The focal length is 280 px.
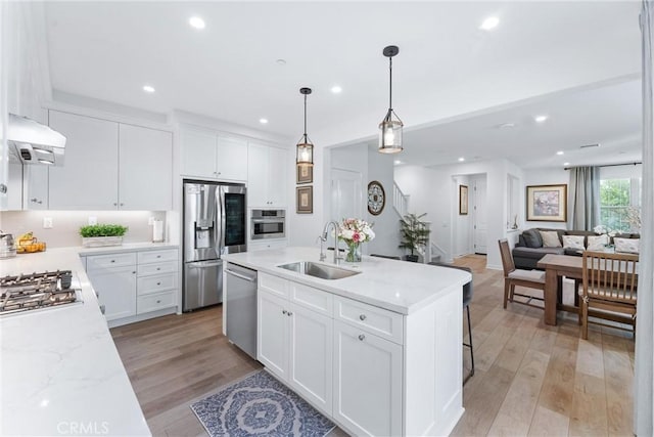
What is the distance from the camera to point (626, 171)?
6859 mm

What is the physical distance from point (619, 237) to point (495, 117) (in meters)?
4.70

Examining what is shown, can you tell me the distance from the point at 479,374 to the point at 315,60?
3.02 m

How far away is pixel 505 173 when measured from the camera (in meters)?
6.59

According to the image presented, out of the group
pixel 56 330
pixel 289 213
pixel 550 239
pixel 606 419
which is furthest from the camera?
pixel 550 239

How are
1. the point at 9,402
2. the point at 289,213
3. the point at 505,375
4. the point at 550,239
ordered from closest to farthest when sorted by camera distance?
the point at 9,402, the point at 505,375, the point at 289,213, the point at 550,239

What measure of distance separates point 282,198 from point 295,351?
3169 millimetres

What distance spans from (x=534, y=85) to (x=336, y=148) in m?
2.72

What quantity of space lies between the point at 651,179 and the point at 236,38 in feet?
9.19

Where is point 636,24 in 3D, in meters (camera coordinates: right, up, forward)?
(2.11, 1.32, 1.94)

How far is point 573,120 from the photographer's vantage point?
3.84 meters

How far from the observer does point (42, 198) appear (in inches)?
118

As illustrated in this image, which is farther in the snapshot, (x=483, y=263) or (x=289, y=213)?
(x=483, y=263)

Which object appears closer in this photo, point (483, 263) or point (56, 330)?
point (56, 330)

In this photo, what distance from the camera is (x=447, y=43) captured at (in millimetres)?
2203

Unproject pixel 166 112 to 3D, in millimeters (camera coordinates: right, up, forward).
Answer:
(-2126, 1404, 3762)

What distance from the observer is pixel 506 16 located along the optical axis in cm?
191

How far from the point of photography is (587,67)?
2170mm

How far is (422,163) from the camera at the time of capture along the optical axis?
7.31m

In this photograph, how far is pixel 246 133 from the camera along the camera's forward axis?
14.2ft

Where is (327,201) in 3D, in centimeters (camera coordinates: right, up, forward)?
(1, 27, 441)

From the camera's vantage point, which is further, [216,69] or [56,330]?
[216,69]

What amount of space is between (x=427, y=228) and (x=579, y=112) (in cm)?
369
